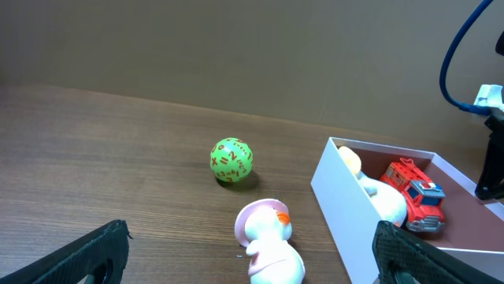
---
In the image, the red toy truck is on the right.
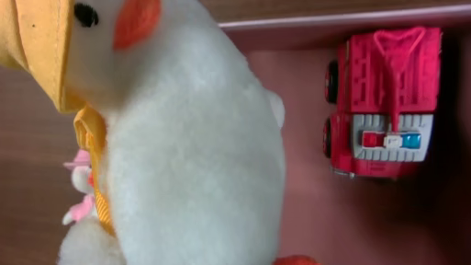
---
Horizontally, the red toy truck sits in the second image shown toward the right.
